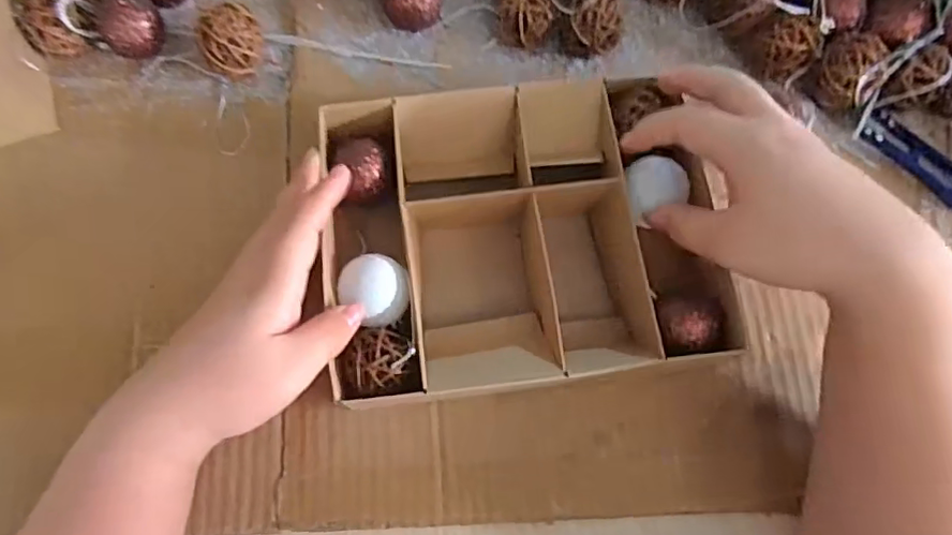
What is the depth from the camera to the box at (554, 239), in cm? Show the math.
Edges: (320, 277), (727, 277)
Real size across the line of sight ~ 22.5 cm
Size in the image = 727 - 320 = 407 px
Focal length ~ 620 px
Depth = focal length * real size / size in the image = 620 * 22.5 / 407 = 34.3 cm
